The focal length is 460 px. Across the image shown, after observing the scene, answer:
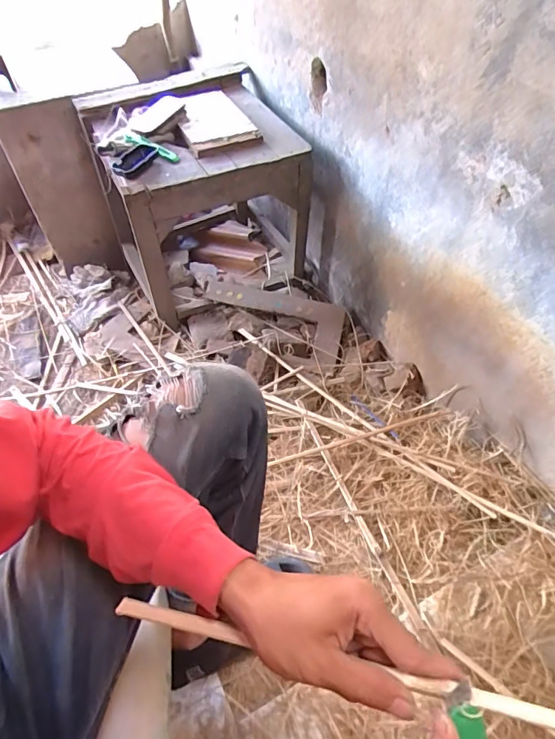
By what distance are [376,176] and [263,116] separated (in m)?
0.397

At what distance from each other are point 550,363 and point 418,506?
14.24 inches

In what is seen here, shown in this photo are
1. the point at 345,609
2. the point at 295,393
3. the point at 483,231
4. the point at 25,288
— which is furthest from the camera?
the point at 25,288

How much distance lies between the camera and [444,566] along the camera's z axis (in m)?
0.839

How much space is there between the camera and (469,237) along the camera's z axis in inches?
31.05

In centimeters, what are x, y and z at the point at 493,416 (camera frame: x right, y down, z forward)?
(42.6, 9.3, 91.1)

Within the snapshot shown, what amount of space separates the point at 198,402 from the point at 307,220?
875 millimetres

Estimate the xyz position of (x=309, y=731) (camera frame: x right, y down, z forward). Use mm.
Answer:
(48, 541, 690)

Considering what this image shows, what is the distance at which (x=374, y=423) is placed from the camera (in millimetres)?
1030

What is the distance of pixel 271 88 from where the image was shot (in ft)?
3.849

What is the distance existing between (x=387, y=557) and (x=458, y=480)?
0.210 m

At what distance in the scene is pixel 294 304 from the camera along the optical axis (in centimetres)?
124.1

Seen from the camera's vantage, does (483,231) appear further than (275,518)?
No

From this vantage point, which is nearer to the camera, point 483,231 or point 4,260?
point 483,231

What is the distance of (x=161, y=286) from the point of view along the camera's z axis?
1.244 metres

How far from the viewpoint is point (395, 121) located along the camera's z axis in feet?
2.730

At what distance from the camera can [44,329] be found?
1.264 m

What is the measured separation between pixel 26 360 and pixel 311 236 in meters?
0.819

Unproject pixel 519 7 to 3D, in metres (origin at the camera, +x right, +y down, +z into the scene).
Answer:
(0.298, -0.446, 0.569)

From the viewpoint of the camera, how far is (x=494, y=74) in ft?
2.076

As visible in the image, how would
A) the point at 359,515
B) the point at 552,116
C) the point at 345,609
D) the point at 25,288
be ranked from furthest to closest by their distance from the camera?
the point at 25,288 → the point at 359,515 → the point at 552,116 → the point at 345,609

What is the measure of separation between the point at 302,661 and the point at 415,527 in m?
0.652

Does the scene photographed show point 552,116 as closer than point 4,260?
Yes
